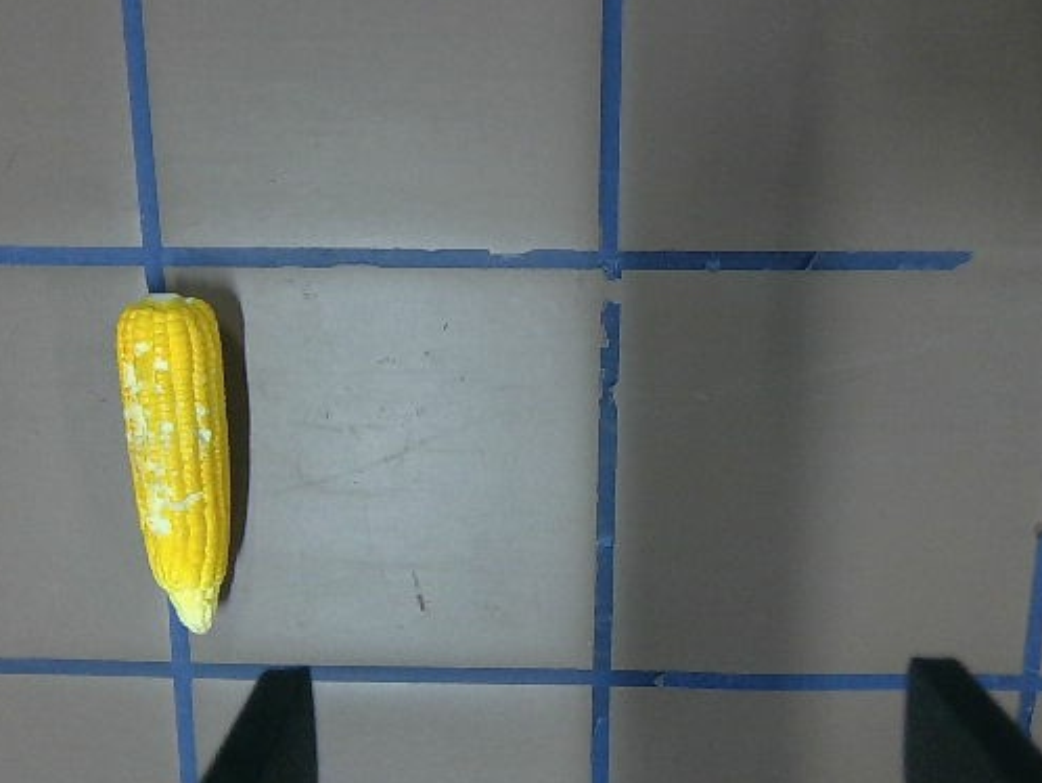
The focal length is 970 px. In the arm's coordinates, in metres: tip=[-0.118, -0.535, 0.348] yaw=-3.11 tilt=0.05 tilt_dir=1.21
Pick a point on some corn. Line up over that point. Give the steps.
Corn: at (170, 356)
Going straight down, the gripper lands at: (568, 342)
Gap right in the image ~ -0.190 m
Gap up in the image ~ 0.004 m
Image right, in the arm's axes = (cos(yaw), sin(yaw)) = (cos(-3.11), sin(-3.11)) = (-1.000, -0.032)
Image up, in the arm's axes = (-sin(yaw), cos(yaw)) = (0.032, -1.000)
Move = gap right * image right + gap up * image up = -0.190 * (-1.000, -0.032) + 0.004 * (0.032, -1.000) = (0.190, 0.002) m
Goal = tip + move = (-0.118, -0.535) + (0.190, 0.002) = (0.072, -0.533) m
Length of the move = sqrt(0.190**2 + 0.002**2) = 0.190 m
Already lined up (within 0.02 m)? 0.190 >= 0.02, so no
